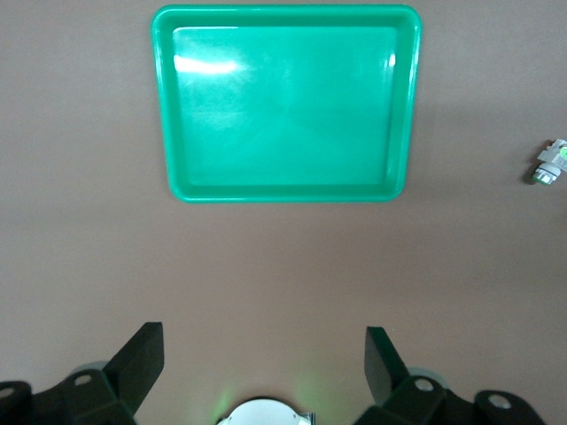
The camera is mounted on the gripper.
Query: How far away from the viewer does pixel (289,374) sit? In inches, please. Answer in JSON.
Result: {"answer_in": 25.4}
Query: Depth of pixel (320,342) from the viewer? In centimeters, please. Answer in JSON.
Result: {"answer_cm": 62.1}
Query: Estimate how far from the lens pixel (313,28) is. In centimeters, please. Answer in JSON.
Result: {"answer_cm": 44.3}
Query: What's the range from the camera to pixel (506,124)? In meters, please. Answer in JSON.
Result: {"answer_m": 0.493}
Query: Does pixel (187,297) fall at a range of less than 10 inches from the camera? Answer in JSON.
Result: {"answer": false}
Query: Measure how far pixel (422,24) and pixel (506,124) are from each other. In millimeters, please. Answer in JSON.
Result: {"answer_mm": 190}
